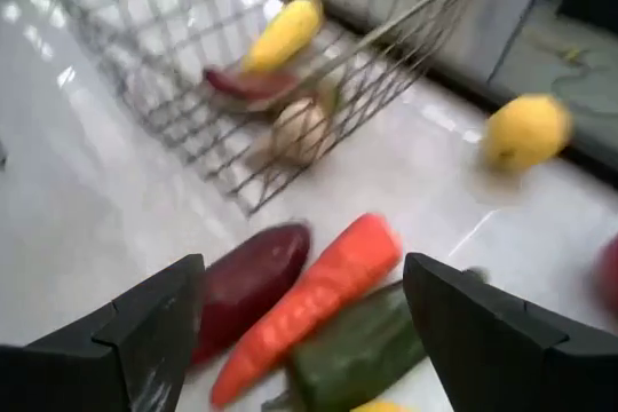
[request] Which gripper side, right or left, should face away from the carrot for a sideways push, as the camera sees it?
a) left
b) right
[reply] a
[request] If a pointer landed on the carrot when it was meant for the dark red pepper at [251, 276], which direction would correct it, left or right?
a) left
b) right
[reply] a
